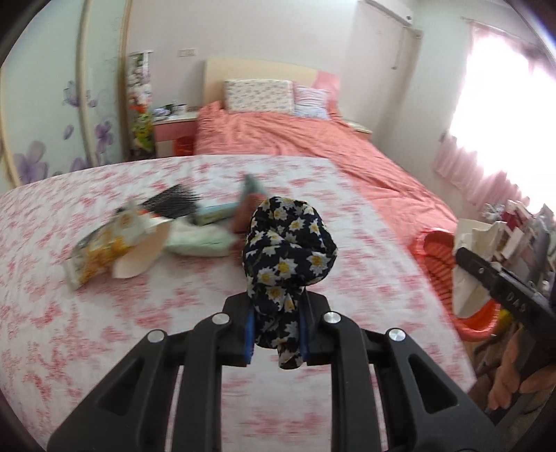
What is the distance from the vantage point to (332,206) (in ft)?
1.215

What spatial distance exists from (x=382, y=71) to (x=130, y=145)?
320.1 centimetres

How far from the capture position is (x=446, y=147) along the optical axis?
1.789 metres

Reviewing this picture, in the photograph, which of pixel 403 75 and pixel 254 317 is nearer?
pixel 254 317

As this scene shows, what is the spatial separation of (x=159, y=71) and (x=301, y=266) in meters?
2.341

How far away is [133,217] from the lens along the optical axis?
18.2cm

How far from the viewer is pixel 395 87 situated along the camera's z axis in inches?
86.76

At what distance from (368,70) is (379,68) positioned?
0.196 metres

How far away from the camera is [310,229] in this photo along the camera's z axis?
0.338 ft

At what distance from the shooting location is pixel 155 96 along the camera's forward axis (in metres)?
1.585

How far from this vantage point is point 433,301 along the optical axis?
237mm

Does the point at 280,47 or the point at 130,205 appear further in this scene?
the point at 280,47

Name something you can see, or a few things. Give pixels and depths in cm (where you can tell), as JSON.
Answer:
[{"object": "pale green pack", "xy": [198, 240], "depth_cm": 25.3}, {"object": "floral table", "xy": [104, 313], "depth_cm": 16.1}, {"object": "bag", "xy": [468, 295]}, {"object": "yellow snack wrapper", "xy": [101, 250], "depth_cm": 17.1}, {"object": "dark daisy-print scrunchie", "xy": [288, 250], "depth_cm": 9.2}, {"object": "black brush", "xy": [174, 198], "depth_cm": 29.6}]

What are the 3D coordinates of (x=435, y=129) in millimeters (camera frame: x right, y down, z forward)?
(1993, -1227, 1914)

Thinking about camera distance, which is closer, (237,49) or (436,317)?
(436,317)

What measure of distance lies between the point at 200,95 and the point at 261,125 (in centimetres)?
88.3

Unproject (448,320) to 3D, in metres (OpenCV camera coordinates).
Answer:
(0.250, 0.136, 0.214)

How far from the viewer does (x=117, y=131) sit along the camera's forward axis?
57.90 inches
